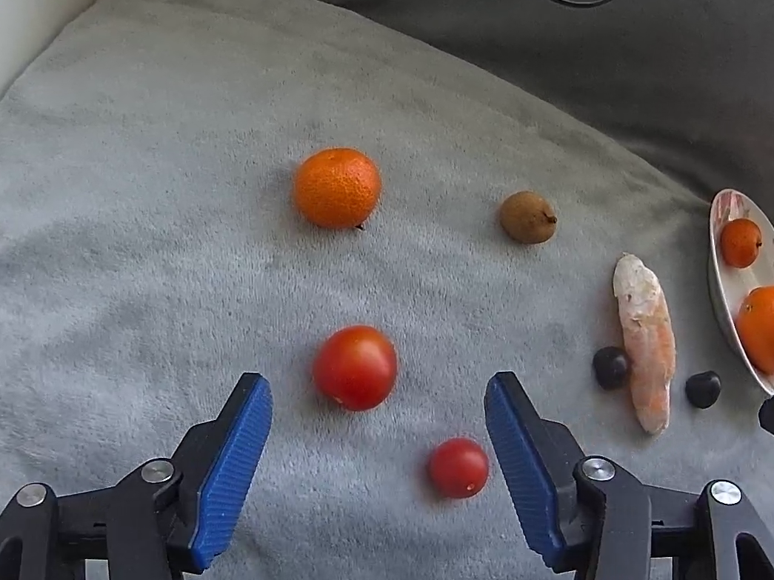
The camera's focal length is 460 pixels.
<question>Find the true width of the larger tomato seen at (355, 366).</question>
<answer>about 1.3 inches</answer>
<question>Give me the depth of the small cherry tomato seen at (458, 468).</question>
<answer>about 6.5 inches</answer>
